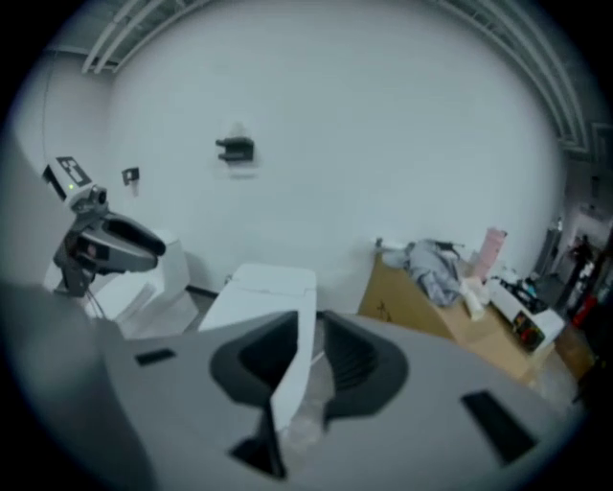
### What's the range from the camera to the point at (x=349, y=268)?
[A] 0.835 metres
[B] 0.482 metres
A

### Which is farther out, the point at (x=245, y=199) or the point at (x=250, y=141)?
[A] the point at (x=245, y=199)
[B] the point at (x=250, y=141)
A

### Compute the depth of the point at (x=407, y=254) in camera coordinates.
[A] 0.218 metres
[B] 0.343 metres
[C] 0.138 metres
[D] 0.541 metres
D

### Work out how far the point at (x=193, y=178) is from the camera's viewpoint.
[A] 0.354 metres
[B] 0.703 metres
B

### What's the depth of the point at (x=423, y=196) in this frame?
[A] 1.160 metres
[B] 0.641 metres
B

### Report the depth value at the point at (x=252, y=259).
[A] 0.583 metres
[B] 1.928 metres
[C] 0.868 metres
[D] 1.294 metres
C

